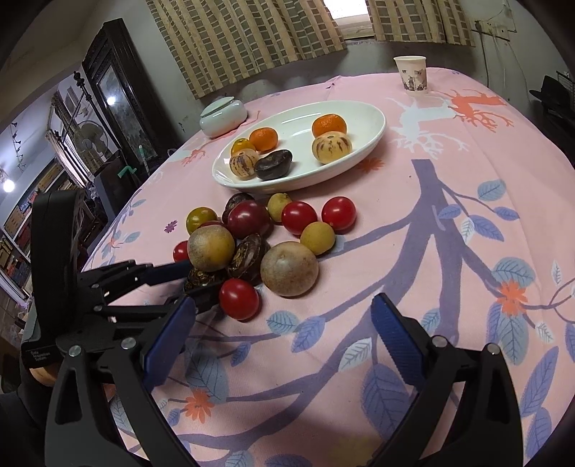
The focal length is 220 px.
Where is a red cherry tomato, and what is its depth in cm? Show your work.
Position in the image: (238, 297)
Endpoints: (219, 291), (259, 307)
Size in pixels = √((259 − 219)² + (307 − 291)²) = 43 px
Physical size ≈ 3.2 cm
Depth = focal length × physical size ÷ size in pixels = 220 × 3.2 ÷ 43 = 16.4 cm
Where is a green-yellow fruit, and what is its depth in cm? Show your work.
Position in the image: (318, 235)
Endpoints: (306, 227), (331, 247)
Size in pixels = √((331 − 306)² + (247 − 227)²) = 32 px
Physical size ≈ 2.5 cm
Depth = focal length × physical size ÷ size in pixels = 220 × 2.5 ÷ 32 = 17.2 cm
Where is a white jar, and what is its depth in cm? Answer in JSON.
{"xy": [224, 114], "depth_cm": 50.5}
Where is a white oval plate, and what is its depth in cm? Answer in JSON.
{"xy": [364, 119], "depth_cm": 28.3}
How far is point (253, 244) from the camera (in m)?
0.17
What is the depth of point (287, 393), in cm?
11.2
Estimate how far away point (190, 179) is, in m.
0.40
